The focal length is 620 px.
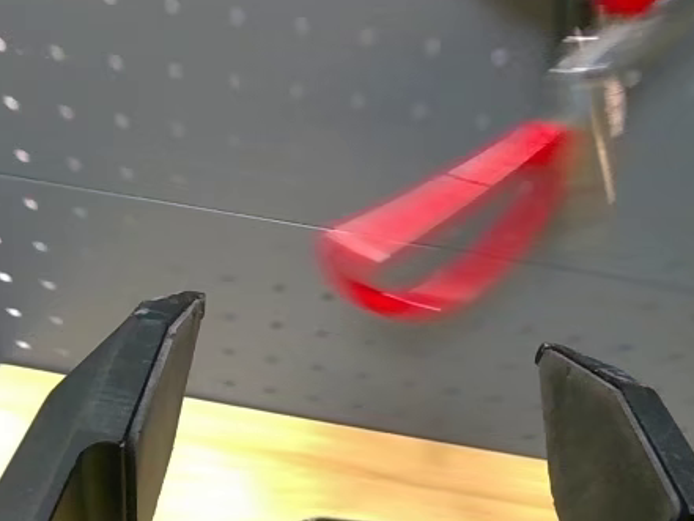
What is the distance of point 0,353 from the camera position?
339 millimetres

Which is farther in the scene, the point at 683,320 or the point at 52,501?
the point at 683,320

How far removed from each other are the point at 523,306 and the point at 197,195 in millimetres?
151

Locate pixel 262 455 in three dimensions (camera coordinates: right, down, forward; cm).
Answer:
(-4.5, 10.2, 31.8)

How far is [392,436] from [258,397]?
0.248 ft

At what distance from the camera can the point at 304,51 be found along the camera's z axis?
0.745 feet

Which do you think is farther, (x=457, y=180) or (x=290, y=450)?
(x=290, y=450)

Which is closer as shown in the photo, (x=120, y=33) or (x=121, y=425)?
(x=121, y=425)

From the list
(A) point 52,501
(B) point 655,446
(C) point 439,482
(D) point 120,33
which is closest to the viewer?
(A) point 52,501

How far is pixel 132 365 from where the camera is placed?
9.0 centimetres

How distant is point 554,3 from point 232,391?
239mm

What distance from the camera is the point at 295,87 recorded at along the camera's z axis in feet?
0.770

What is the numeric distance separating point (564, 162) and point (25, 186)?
225 millimetres

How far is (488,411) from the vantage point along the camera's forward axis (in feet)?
1.048

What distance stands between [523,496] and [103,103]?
260 mm

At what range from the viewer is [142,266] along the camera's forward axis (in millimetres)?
292

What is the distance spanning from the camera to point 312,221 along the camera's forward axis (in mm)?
267

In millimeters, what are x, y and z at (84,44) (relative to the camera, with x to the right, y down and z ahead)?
(-98, -80, 235)

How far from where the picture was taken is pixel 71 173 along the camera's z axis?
26.8cm

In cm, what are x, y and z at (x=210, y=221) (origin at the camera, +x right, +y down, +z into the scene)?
(-6.0, -1.7, 27.3)

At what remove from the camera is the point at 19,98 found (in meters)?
0.250

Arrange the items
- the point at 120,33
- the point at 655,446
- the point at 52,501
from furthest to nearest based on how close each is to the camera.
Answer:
1. the point at 120,33
2. the point at 655,446
3. the point at 52,501

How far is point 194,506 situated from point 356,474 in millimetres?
81
